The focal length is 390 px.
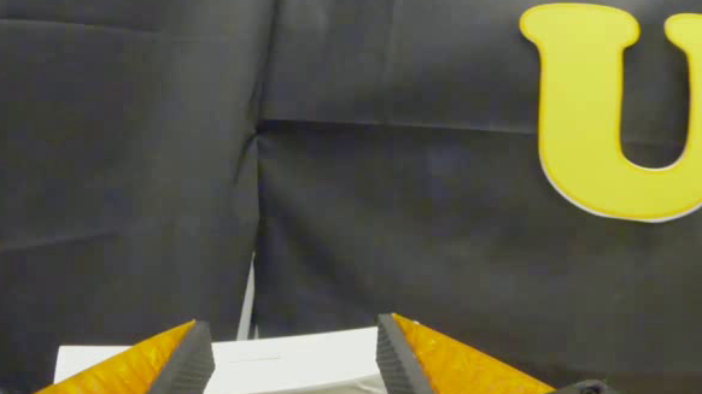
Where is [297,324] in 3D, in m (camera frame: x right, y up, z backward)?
(-0.110, -0.323, -0.803)

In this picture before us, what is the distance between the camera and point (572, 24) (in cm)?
43.1

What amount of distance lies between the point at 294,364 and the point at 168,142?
51.8 cm

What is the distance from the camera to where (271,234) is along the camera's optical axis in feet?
2.617

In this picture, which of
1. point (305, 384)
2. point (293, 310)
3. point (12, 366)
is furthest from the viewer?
point (293, 310)

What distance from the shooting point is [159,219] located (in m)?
0.593

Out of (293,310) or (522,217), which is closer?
(522,217)

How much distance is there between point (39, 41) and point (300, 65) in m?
0.468

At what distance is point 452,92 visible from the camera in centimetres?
55.7

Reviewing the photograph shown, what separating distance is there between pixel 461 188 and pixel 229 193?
1.350 feet

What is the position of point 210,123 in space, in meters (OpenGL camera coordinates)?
(-0.249, 0.147, -0.638)

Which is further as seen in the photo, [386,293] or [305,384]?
[386,293]

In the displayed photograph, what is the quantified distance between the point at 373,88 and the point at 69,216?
21.76 inches

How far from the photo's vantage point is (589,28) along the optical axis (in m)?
0.419

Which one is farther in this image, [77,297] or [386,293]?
[386,293]

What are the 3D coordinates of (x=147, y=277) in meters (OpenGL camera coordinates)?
(-0.345, -0.168, -0.587)

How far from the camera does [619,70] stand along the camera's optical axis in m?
0.413

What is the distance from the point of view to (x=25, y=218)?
421 millimetres

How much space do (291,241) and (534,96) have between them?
54.4 cm

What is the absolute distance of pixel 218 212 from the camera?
26.68 inches

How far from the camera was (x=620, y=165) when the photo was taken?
0.445 m

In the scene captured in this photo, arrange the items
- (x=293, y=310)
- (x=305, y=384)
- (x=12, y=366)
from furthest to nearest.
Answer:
1. (x=293, y=310)
2. (x=12, y=366)
3. (x=305, y=384)

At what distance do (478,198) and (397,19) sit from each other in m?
0.357
